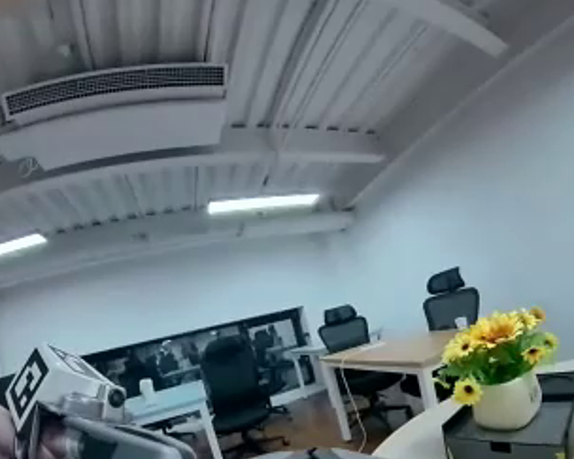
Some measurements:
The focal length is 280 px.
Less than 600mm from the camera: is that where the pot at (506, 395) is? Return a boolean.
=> True
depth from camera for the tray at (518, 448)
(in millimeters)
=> Approximately 225mm
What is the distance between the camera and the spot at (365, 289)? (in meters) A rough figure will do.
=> Approximately 4.09m
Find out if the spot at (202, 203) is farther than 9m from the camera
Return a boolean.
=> False
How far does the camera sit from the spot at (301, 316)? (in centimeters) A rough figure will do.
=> Approximately 423cm
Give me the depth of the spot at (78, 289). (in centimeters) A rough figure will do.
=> Approximately 343cm
